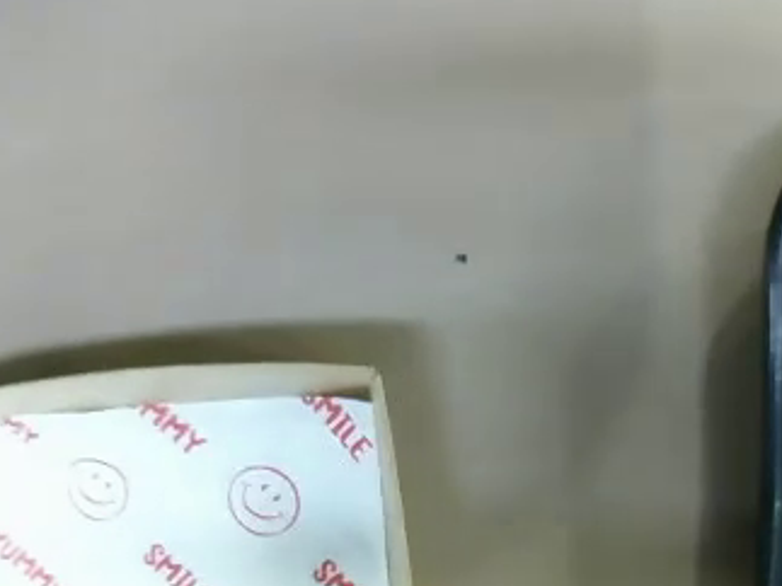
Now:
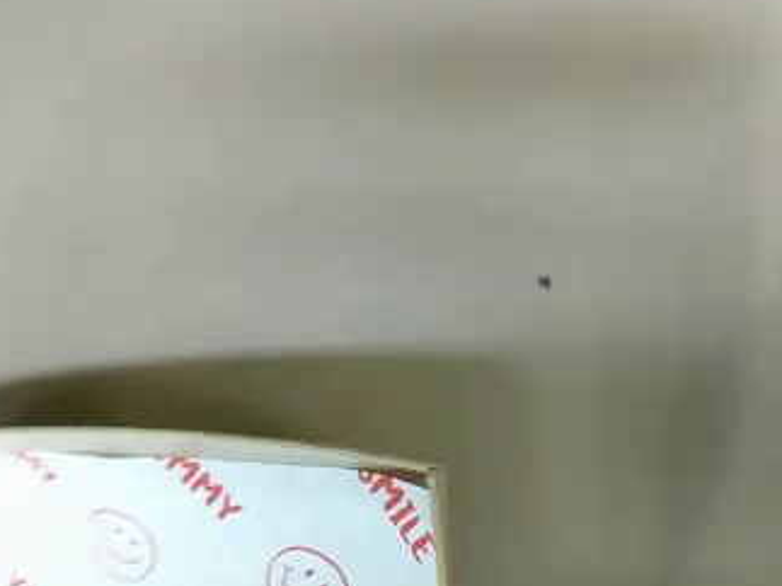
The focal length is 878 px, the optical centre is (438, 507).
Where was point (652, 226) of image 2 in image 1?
[550, 209]
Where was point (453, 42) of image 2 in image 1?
[376, 62]
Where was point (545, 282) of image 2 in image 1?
[462, 258]
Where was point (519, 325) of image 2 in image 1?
[439, 299]
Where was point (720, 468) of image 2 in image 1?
[623, 418]
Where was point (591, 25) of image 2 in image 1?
[492, 40]
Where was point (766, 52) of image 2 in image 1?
[646, 52]
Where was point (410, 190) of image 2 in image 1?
[343, 188]
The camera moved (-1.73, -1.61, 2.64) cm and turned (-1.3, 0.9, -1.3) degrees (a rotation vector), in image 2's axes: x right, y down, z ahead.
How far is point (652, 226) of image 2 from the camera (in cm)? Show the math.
Same point in image 1: (550, 209)
Lens distortion: too large to triangulate
Depth by eye ≈ 15.8 cm
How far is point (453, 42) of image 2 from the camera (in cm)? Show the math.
Same point in image 1: (376, 62)
Lens distortion: too large to triangulate
Depth by eye ≈ 15.0 cm
